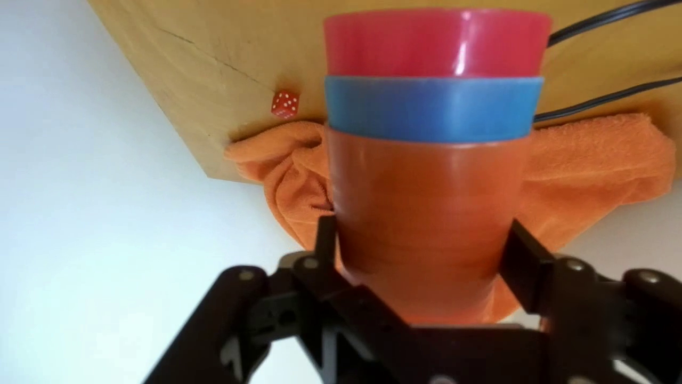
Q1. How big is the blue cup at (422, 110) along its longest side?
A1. 6.2 cm

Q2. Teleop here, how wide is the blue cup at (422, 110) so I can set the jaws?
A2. 1.7 cm

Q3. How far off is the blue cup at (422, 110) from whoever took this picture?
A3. 10.3 cm

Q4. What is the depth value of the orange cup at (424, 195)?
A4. 11.5 cm

